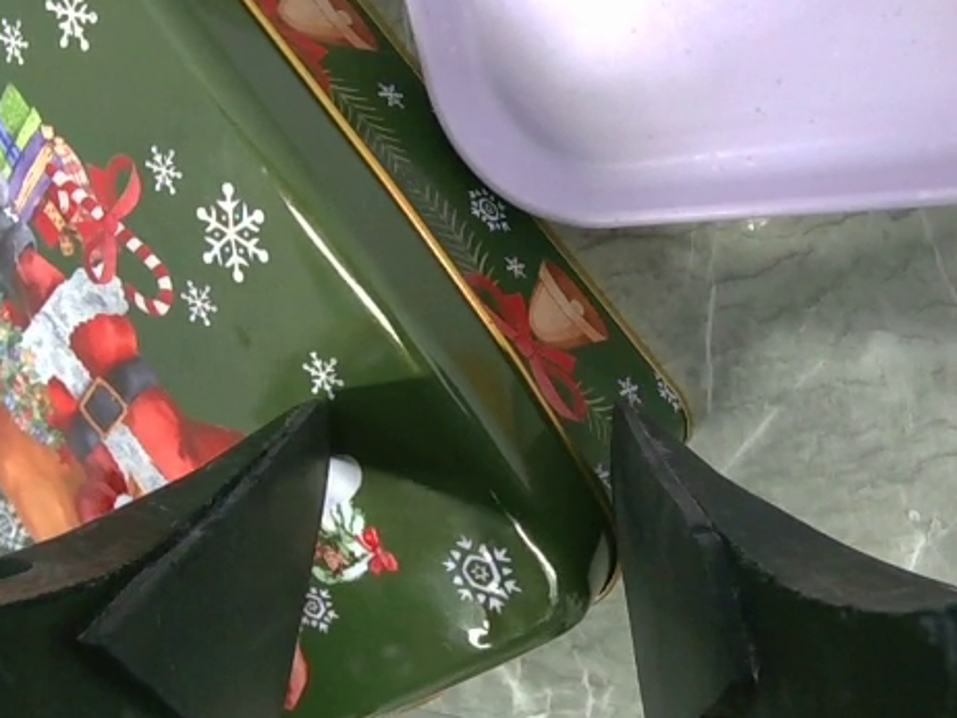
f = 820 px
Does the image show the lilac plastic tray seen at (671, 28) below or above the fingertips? Above.
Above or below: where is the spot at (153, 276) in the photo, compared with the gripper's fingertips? Above.
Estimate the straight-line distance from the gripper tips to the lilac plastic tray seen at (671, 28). Approx. 8.4 cm.
